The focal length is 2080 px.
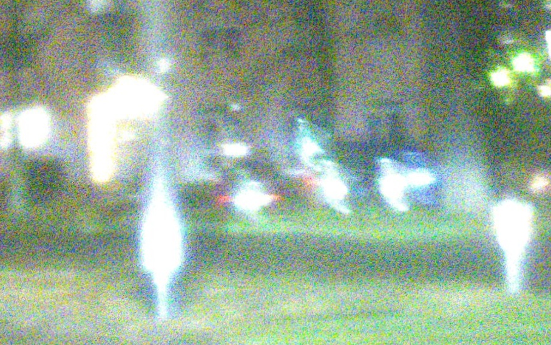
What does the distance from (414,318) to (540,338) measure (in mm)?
1651

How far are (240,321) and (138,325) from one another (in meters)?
1.17

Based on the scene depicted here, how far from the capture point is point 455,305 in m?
18.8

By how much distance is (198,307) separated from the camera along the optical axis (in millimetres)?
18426

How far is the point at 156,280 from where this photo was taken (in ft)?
73.0

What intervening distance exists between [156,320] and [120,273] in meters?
6.34

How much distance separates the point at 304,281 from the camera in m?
21.7

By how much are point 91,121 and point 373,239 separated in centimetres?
4585

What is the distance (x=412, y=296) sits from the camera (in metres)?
19.2

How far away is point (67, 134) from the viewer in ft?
242

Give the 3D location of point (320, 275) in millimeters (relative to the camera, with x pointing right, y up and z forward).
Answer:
(494, -1127, 22998)

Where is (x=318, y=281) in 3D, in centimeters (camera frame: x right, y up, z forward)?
(44, -113, 2166)

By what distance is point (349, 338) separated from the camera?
1610 cm

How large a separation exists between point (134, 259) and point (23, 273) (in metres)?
2.30

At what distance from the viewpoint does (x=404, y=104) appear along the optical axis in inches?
2889

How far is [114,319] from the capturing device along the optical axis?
1758 centimetres

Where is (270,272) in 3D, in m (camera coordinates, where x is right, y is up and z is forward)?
(-0.06, -1.12, 23.54)
